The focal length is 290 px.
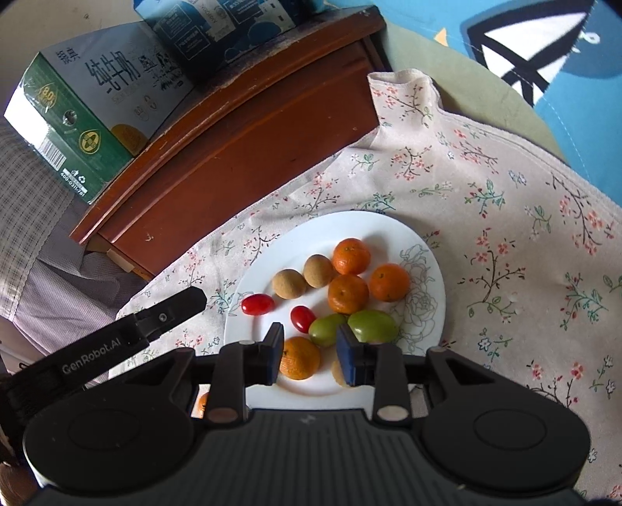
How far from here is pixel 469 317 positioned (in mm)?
181

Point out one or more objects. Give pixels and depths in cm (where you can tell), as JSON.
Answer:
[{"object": "brownish fruit", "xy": [339, 373]}, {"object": "cherry tomato", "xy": [257, 304], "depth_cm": 26.1}, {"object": "white plate", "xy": [425, 272], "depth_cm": 20.9}]

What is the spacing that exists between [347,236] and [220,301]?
0.17 meters

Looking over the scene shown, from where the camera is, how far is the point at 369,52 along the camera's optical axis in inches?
10.24

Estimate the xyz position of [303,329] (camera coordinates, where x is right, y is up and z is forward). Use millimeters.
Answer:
(-3, -56, 232)

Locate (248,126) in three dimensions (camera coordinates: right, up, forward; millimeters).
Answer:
(-66, 153, 298)

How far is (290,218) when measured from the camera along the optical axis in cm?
32.8

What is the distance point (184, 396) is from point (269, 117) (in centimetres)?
30.3

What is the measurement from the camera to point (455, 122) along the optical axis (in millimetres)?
183

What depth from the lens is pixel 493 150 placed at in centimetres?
17.2

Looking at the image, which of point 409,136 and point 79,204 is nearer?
point 409,136

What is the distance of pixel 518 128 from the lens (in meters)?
0.14

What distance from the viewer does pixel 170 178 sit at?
0.32 meters

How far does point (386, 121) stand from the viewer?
30.2 centimetres

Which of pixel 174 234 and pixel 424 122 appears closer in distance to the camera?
pixel 424 122

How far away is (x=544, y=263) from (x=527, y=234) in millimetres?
31

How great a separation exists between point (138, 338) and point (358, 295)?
15.5cm

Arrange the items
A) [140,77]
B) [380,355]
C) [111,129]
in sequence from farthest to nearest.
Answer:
1. [140,77]
2. [111,129]
3. [380,355]
